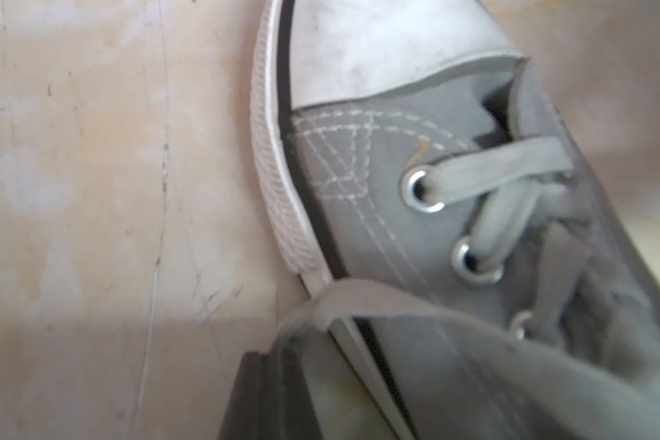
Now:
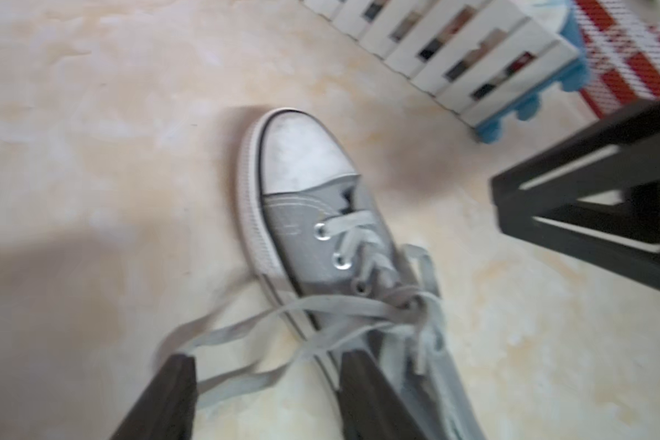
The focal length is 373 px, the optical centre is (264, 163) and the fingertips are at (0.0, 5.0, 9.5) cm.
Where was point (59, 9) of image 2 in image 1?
out of view
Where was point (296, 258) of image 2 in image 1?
[353, 249]
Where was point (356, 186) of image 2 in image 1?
[519, 82]
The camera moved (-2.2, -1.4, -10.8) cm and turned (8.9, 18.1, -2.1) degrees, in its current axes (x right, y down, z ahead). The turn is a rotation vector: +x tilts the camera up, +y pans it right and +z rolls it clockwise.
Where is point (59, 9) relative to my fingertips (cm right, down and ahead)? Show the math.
Same point in image 1: out of view, so can't triangulate
Estimated depth: about 23.6 cm
Right of the camera: about -13.0 cm
Down from the camera: about -9.2 cm
Offset = (right, down, depth) - fingertips = (-13.0, -9.2, 23.6) - (0.0, 5.0, 9.5) = (-13.0, -14.2, 14.1) cm
Is that point where the fingertips would close? no
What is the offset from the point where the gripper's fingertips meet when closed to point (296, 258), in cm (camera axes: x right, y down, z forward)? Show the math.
Same point in image 1: (353, 249)
Lens distortion: small
Without the rotation = (353, 249) rotated by (-8.9, -18.1, 2.1) degrees = (230, 312)
Parallax in x = 230 - 296 = -66 px
Pixels from centre = 230 - 264 = -34 px
Depth = (focal length * move right - pixels from centre * move ahead) / parallax = (373 * (-2.2) - (-34) * (-10.8)) / (-66) = (-820.6 - 367.2) / (-66) = -1187.8 / (-66) = 18.0 cm
Right of the camera: about 1.5 cm
Down from the camera: about 4.3 cm
Offset = (right, down, depth) - fingertips = (1.5, 4.3, 18.0) - (0.0, 5.0, 9.5) = (1.5, -0.7, 8.5) cm
Is that point where the fingertips would close? no
